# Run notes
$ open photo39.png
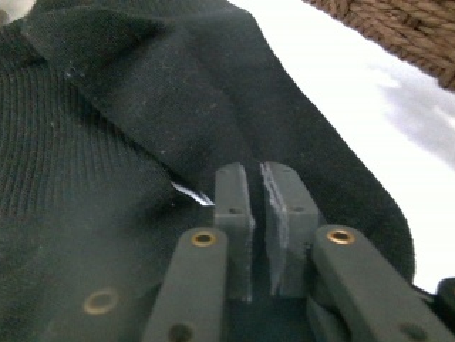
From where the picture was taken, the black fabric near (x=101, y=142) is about 11 centimeters away.
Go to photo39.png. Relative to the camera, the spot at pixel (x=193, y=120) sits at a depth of 11 centimeters.
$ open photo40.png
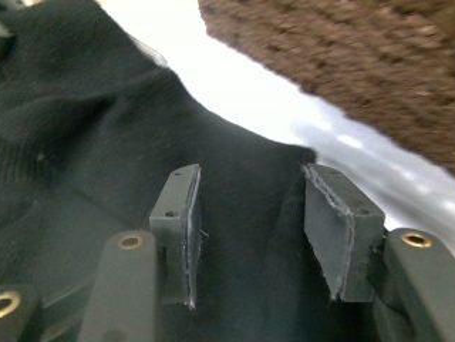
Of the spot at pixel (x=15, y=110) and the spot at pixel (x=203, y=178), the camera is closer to the spot at pixel (x=203, y=178).
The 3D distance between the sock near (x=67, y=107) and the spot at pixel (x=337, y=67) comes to 13 centimeters.
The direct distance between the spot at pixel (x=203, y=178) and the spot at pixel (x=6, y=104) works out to 11 centimeters.
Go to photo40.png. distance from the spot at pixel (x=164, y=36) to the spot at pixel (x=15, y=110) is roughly 10 centimeters
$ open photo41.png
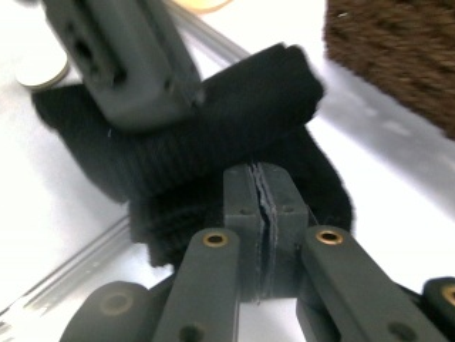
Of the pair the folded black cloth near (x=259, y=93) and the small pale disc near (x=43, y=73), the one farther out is the small pale disc.
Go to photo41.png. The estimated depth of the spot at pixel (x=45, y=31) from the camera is 23 centimeters.
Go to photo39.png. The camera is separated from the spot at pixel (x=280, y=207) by 7 centimeters.
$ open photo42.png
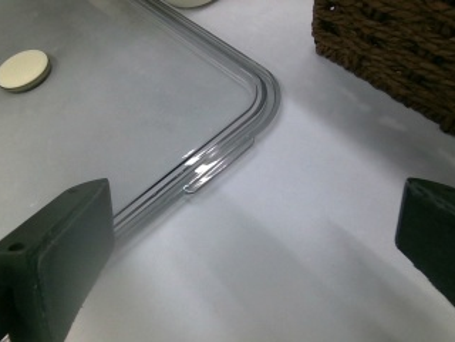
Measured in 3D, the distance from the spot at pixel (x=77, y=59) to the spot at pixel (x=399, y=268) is 22 centimeters.
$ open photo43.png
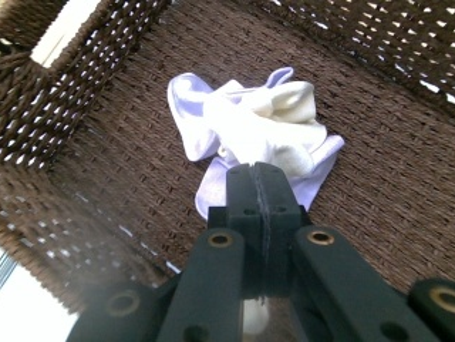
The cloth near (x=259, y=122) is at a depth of 21 centimeters.
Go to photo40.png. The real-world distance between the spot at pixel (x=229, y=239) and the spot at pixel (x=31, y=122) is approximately 11 centimeters.
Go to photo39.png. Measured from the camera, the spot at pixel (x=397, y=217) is 9 centimeters away.
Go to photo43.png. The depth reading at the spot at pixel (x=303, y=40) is 28 centimeters.
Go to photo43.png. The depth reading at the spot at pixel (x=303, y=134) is 23 centimeters.
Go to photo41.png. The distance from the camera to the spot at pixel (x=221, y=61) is 19 centimeters.
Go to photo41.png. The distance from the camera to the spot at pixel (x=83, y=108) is 9 centimeters.
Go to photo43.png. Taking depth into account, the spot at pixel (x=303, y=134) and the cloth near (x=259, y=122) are 4 centimeters apart.
